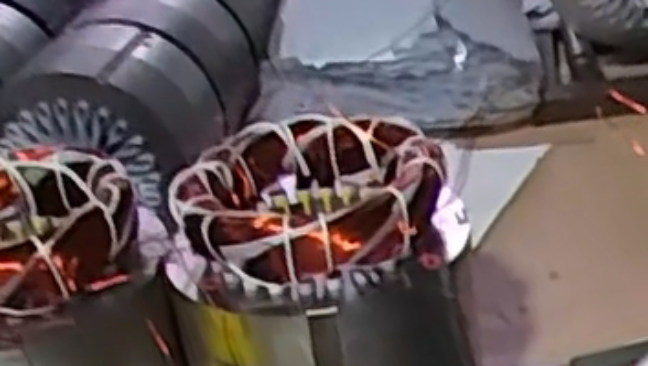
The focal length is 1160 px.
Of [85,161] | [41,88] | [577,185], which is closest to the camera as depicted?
[85,161]

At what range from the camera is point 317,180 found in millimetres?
634

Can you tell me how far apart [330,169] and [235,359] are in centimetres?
13.1

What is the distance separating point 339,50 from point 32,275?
45.4 cm

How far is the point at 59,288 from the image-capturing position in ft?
1.807

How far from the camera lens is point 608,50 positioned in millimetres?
1037

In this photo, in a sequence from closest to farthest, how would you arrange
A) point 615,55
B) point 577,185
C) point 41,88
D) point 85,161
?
point 85,161 → point 41,88 → point 577,185 → point 615,55

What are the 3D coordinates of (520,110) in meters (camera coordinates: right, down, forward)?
(0.163, -0.060, 0.957)

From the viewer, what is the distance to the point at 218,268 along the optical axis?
0.557m

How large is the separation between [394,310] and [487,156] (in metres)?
0.426

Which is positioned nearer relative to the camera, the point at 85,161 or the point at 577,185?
the point at 85,161

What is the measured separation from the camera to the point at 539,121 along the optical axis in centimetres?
96.2

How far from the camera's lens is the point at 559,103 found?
966 mm

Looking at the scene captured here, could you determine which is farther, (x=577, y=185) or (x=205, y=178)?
(x=577, y=185)

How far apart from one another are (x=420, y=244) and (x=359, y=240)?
4.6cm

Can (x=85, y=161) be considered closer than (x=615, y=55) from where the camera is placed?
Yes

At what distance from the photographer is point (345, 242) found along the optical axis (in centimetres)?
52.8

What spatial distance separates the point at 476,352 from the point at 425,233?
13.8 centimetres

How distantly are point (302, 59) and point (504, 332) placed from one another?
1.119 ft

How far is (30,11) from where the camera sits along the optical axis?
1031 millimetres

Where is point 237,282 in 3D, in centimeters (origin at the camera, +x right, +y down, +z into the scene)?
(-4.1, 4.8, 55.6)

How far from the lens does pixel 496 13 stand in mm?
1013

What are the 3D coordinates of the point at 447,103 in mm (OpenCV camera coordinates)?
(102, -66, 957)
